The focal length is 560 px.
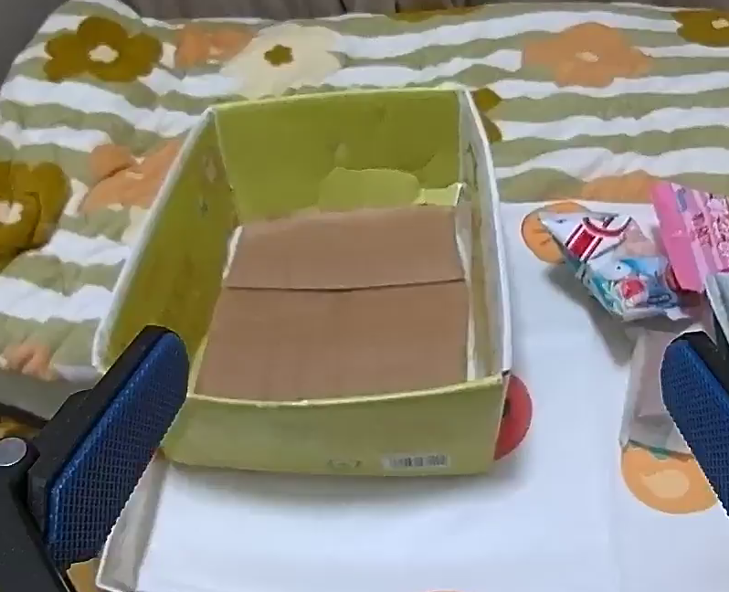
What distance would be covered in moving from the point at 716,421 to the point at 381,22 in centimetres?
140.0

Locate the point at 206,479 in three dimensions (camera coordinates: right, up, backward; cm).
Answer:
(-11.9, -14.1, -39.9)

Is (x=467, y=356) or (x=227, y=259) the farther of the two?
(x=227, y=259)

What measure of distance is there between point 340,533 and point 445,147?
14.31 inches

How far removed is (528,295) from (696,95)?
0.801 m

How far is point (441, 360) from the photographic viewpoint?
44.5 cm

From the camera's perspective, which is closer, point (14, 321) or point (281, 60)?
point (14, 321)

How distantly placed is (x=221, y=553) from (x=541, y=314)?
1.050 ft

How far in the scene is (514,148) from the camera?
3.030 feet

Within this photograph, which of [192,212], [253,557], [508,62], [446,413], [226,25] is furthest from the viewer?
[226,25]

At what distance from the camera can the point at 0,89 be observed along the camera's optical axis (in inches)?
46.04

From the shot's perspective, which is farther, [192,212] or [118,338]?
[192,212]

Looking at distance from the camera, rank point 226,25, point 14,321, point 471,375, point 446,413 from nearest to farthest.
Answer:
point 446,413, point 471,375, point 14,321, point 226,25

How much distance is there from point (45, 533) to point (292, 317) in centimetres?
42.3

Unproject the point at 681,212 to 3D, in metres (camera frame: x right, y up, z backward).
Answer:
(0.280, 0.064, -0.439)

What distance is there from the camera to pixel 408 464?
35.2cm

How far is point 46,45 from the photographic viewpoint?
116.4 centimetres

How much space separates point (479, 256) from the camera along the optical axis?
0.427m

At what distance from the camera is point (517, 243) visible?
531 mm

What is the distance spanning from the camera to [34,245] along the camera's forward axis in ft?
3.024

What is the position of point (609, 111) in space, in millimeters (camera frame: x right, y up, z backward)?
(468, 340, -961)

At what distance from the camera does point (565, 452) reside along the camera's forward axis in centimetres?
38.1

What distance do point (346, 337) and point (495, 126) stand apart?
0.654m
